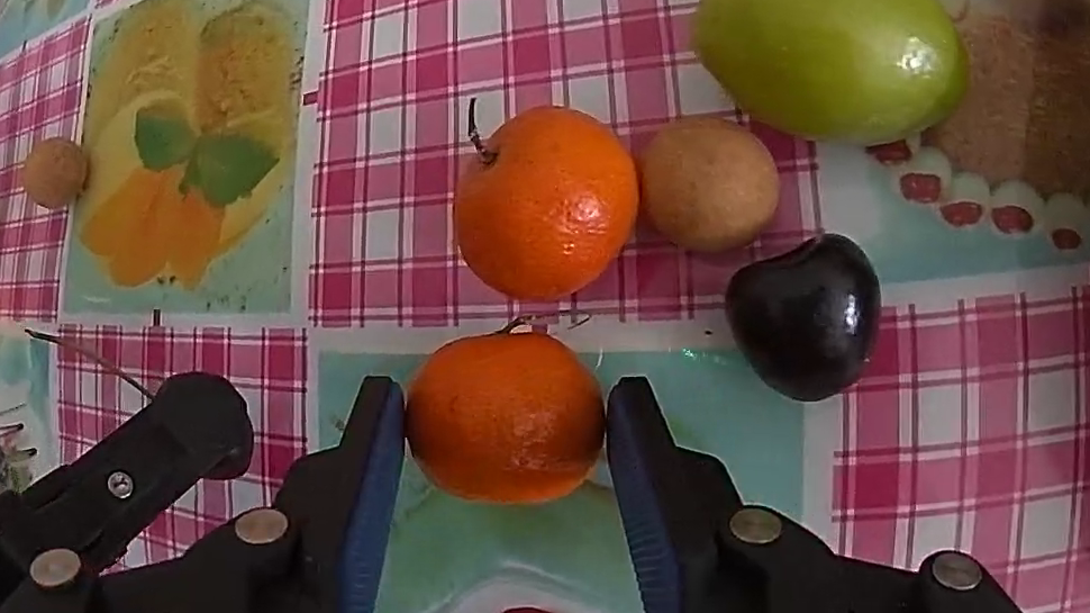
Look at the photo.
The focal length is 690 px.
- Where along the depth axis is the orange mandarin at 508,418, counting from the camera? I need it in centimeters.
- 11.3 centimeters
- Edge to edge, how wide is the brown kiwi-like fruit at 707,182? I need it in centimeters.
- 2.6 centimeters
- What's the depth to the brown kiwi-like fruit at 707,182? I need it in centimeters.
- 12.0 centimeters
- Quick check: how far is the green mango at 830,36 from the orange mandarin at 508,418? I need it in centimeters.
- 8.5 centimeters
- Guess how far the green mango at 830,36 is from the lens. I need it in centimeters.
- 10.4 centimeters
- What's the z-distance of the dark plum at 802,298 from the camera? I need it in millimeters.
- 110 millimeters
